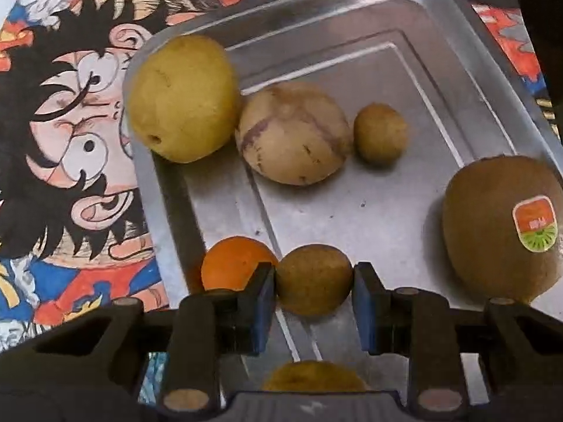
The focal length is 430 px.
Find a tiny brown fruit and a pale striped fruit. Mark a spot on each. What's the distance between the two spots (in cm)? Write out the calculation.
Tiny brown fruit: pixel (380, 133), depth: about 19.6 cm
Pale striped fruit: pixel (292, 133), depth: about 17.8 cm
Offset across the image: about 3.9 cm
Depth offset = 19.6 - 17.8 = 1.8 cm
Distance = sqrt(offset across the image^2 + depth offset^2) = sqrt(3.9^2 + 1.8^2) = 4.3 cm
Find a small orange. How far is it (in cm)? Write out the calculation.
Location: (233, 261)
Edge pixels: (203, 286), (261, 242)
Size in the image = sqrt((261 - 203)^2 + (286 - 242)^2) = 73 px
Physical size: about 3.0 cm
Distance = focal length * physical size / size in the image = 430 * 3.0 / 73 = 17.7 cm
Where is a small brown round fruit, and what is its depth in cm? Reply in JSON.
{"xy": [313, 278], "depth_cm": 13.5}
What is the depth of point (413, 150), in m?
0.215
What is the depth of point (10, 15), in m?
0.258
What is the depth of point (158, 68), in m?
0.176
